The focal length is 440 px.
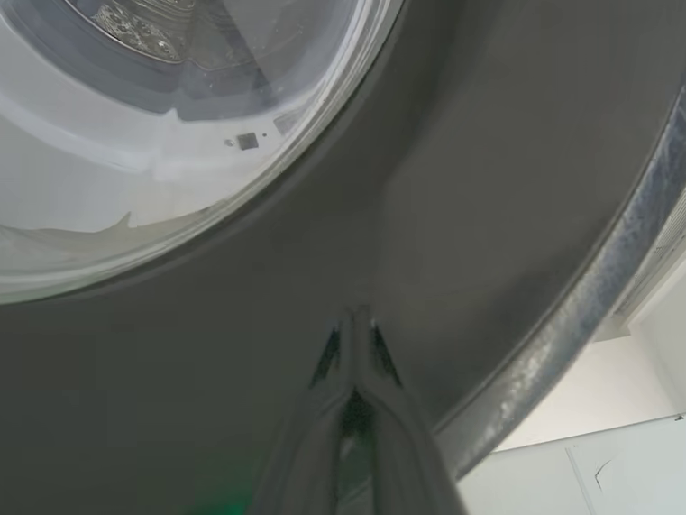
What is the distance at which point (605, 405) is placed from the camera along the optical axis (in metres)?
2.26

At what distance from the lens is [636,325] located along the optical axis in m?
2.57

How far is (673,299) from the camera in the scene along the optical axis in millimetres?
2275

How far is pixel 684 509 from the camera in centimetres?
117.9

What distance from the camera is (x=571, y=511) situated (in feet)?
4.04

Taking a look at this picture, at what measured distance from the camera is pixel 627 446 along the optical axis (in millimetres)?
1302
